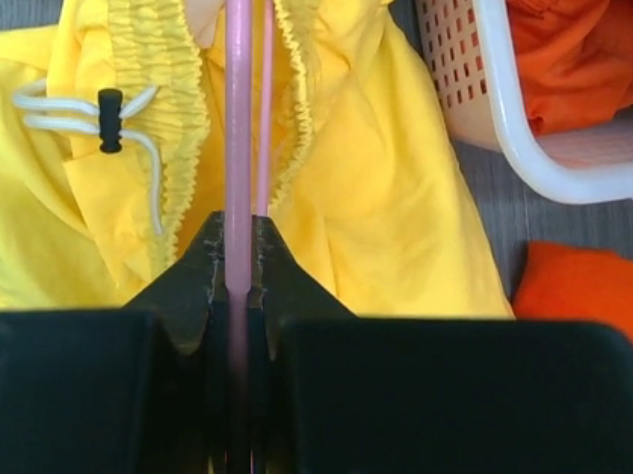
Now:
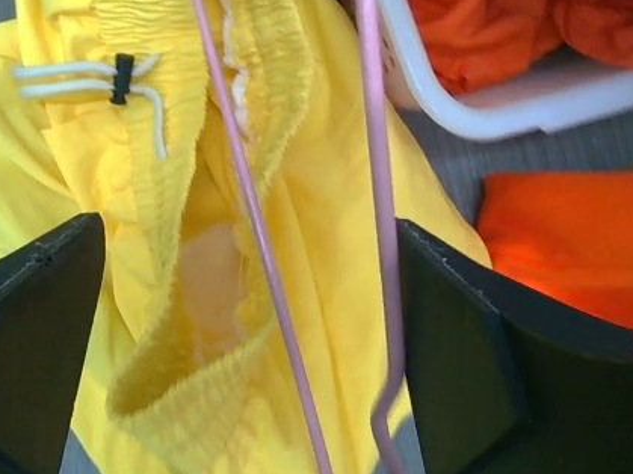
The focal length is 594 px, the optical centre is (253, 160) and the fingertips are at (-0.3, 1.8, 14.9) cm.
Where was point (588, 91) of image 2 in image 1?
out of view
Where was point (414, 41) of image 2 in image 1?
[511, 77]
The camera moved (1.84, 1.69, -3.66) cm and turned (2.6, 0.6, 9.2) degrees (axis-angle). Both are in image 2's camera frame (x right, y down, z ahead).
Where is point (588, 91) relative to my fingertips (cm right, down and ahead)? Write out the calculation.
In image 1: out of view, so can't triangulate
Estimated depth ≈ 28.6 cm
Right of the camera ≈ 16.3 cm
Down from the camera ≈ -3.4 cm
Offset = (right, down, depth) − fingertips = (16.3, -3.4, 28.6) − (-0.3, 1.8, 14.9) = (16.6, -5.2, 13.7) cm
Between the fingers? no
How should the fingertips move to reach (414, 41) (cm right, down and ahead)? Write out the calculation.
In image 1: (511, 77)
Lens distortion: small
With the camera's turn undone = (511, 77) rotated by (-2.6, -0.6, -9.2) degrees = (488, 65)
Disparity in x = 488 − 414 = 74 px
Pixels from centre = 488 − 253 = 235 px
Depth = (focal length × move right − pixels from centre × move ahead) / disparity = (594 × 1.84 − 235 × (-3.66)) / 74 = (1092.96 − (-860.1)) / 74 = 1953.06 / 74 = 26.4 cm
Right of the camera = (x − centre x) × depth / focal length = (414 − 253) × 26.4 / 594 = 7.2 cm
Down from the camera = (y − centre y) × depth / focal length = (41 − 160) × 26.4 / 594 = -5.3 cm
Offset = (right, down, depth) − fingertips = (7.2, -5.3, 26.4) − (-0.3, 1.8, 14.9) = (7.5, -7.1, 11.5) cm
Between the fingers? no
